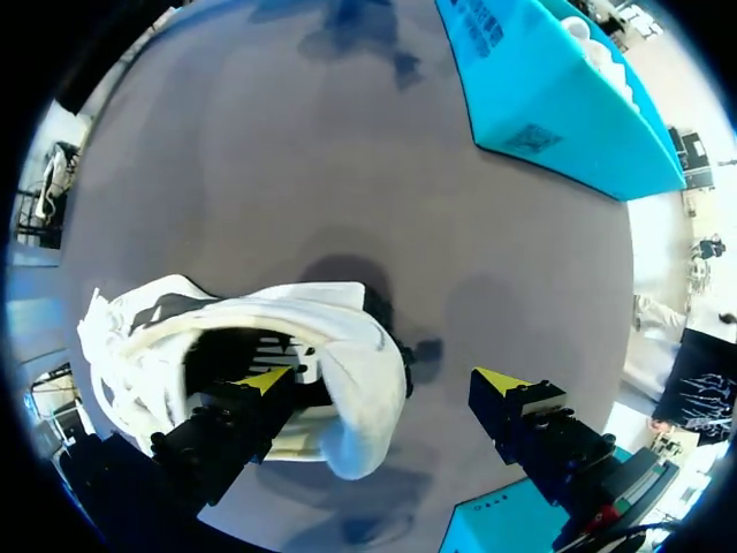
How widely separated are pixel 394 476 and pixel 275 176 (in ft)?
0.96

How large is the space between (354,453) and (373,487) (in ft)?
0.65

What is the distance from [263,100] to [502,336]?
1.028 feet

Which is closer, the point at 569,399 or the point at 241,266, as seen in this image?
the point at 241,266

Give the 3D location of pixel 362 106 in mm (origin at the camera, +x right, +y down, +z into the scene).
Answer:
(-20, -156, 172)

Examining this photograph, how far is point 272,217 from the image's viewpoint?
165 millimetres

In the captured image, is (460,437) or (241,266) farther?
(460,437)

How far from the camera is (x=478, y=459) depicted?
7.87 inches

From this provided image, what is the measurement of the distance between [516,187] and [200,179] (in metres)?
0.29

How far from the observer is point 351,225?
0.17 m

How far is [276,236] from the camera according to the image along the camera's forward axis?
0.17 metres

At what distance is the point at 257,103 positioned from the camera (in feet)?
0.51

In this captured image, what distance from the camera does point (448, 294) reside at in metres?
0.19

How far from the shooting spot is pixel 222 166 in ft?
0.51

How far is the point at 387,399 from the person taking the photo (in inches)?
2.94

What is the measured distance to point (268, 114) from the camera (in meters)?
0.16

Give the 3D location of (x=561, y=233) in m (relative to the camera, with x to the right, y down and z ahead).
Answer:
(0.190, -0.054, 0.207)

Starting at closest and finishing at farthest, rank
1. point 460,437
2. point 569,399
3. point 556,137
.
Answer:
point 556,137
point 460,437
point 569,399

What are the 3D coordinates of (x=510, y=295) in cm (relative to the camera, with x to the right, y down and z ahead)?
(11.3, 1.1, 19.7)

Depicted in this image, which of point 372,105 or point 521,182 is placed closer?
point 372,105

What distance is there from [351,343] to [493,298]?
5.99 inches

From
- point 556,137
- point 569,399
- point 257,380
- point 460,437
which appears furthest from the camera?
point 569,399

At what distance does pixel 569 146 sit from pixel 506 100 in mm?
78
